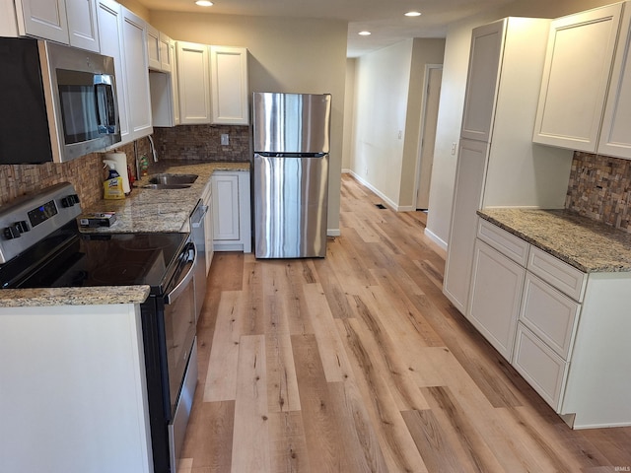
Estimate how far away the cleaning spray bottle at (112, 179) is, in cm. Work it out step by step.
Endpoints: (111, 160), (112, 199)
Actual size ≈ 27.4 cm
Size in the image = √((112 − 111)² + (199 − 160)²) = 39 px
Focal length ≈ 440 px
Distance from the camera = focal length × actual size / size in the image = 440 × 27.4 / 39 = 309.1 cm
